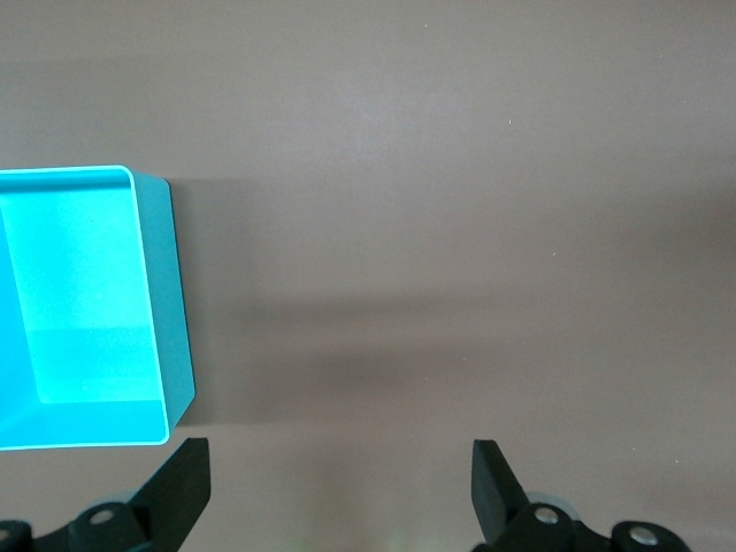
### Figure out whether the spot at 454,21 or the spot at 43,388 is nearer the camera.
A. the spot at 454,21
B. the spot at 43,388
A

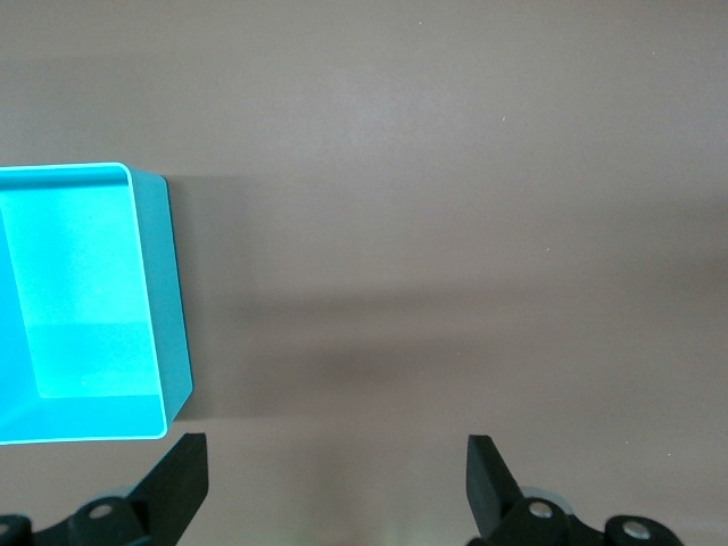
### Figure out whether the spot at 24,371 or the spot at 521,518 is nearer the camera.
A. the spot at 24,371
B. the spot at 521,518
B

